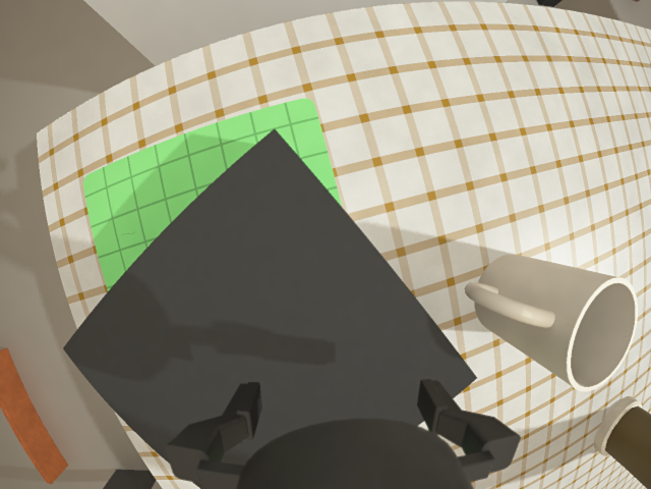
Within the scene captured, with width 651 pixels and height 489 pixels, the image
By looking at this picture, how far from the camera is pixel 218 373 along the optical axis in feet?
0.581

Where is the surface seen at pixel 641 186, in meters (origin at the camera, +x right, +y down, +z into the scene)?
(0.365, -0.066, 0.240)

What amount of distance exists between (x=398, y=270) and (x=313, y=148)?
109 millimetres

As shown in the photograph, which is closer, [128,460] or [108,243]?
[108,243]

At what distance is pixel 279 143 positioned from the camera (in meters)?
0.167

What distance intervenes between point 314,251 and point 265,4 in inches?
22.72

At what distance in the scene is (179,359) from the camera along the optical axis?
0.576ft

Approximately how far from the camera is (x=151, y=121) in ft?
0.714

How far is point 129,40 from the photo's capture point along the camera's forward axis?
1.461 feet

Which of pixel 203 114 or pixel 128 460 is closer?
pixel 203 114

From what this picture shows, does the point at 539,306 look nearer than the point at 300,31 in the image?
Yes

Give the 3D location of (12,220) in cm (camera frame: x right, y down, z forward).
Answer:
(-147.5, -11.3, 100.6)

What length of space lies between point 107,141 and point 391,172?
233mm

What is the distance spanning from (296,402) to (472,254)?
0.560ft

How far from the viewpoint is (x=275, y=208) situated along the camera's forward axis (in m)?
0.170

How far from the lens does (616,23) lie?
221 millimetres

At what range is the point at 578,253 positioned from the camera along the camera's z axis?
0.795ft
